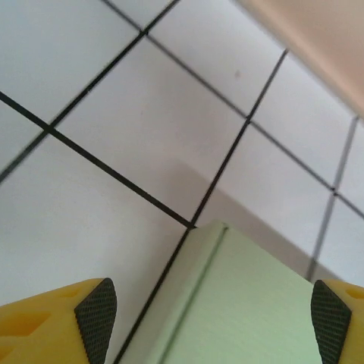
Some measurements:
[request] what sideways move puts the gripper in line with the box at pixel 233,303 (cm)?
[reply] right by 1.0 cm
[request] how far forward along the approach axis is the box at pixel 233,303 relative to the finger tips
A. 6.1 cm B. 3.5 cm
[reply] B.
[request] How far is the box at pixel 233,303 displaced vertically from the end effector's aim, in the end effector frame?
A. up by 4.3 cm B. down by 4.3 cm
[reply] B.
